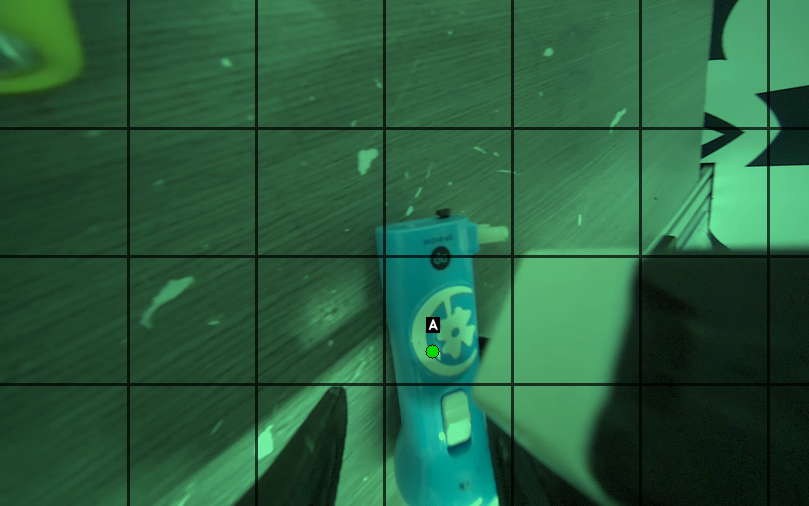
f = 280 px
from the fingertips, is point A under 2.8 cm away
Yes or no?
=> Yes.
